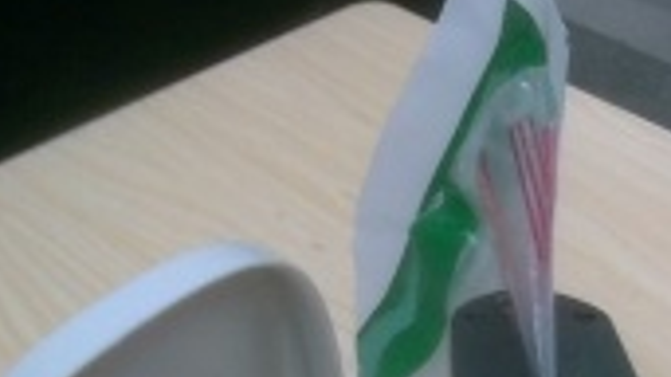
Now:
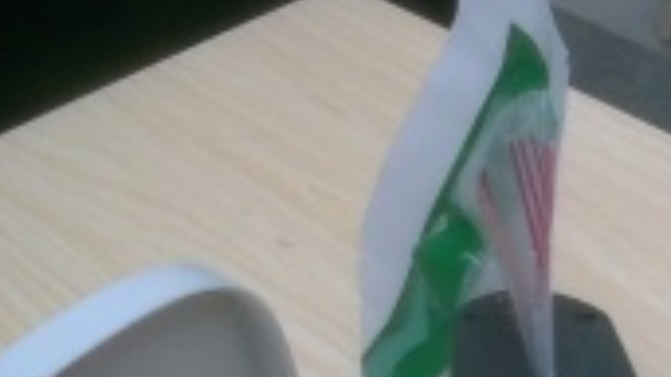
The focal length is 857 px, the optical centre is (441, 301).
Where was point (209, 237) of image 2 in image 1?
[246, 240]
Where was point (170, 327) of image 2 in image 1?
[227, 300]
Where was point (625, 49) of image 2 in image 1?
[651, 66]
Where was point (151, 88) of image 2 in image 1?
[189, 98]
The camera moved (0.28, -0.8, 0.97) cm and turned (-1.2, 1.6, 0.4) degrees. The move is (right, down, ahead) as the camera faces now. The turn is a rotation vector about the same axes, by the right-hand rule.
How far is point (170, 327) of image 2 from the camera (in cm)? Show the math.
In image 1: (227, 300)
Lens distortion: small
Without the rotation = (227, 300) rotated by (1.2, -1.6, -0.4) degrees = (201, 284)
Shift in y = 284 - 327 = -43 px
Pixels from centre = 284 - 301 = -17 px
Depth = (focal length × move down - pixels from centre × move ahead) / shift = (857 × (-0.8) - (-17) × 0.97) / (-43) = (-685.6 - (-16.49)) / (-43) = -669.11 / (-43) = 15.6 cm
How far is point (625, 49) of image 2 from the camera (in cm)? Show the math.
In image 1: (651, 66)
Lens distortion: small
Without the rotation = (651, 66) rotated by (1.2, -1.6, -0.4) degrees = (625, 47)
Shift in y = 47 - 49 = -2 px, too small to triangulate
Estimated depth ≈ 173.7 cm
